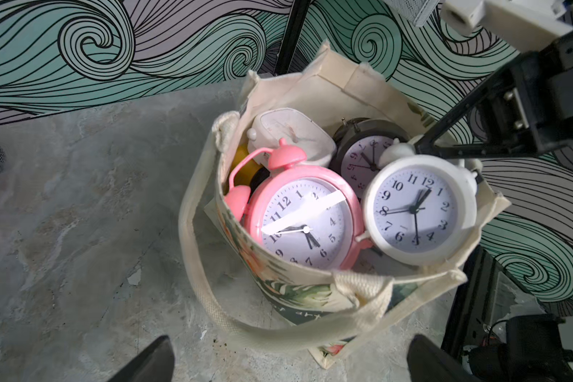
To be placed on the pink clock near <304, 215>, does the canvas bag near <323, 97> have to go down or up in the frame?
Down.
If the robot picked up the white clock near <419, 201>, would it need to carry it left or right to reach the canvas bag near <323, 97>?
Left.
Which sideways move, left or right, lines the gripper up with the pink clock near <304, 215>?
Right.
